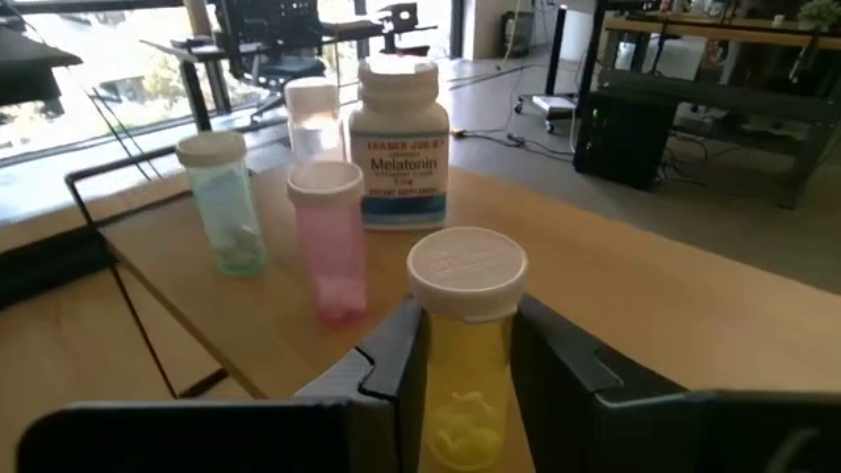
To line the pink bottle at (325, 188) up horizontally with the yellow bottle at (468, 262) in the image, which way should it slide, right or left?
Right.
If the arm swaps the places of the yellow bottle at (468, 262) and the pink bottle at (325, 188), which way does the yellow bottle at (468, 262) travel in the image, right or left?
Left.
